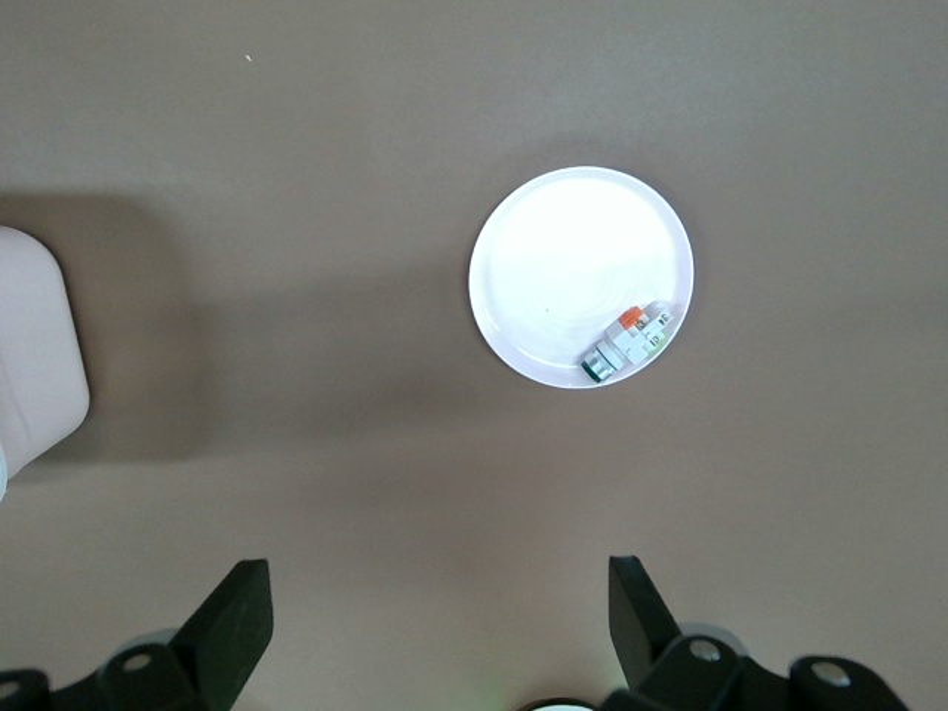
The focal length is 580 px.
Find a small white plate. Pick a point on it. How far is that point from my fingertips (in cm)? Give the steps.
Where the fingertips would meet: pixel (439, 566), depth ~ 16.4 cm
Small white plate: pixel (584, 245), depth ~ 47.6 cm
Forward = object depth - fingertip depth = 47.6 - 16.4 = 31.2 cm
Right of the fingertips ~ 9.9 cm
Down from the fingertips ~ -15.3 cm
Distance = sqrt(forward**2 + right**2 + down**2) = sqrt(31.2**2 + 9.9**2 + (-15.3)**2) = 36.1 cm
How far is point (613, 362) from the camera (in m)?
0.48
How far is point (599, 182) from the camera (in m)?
0.46
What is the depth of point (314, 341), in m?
0.52
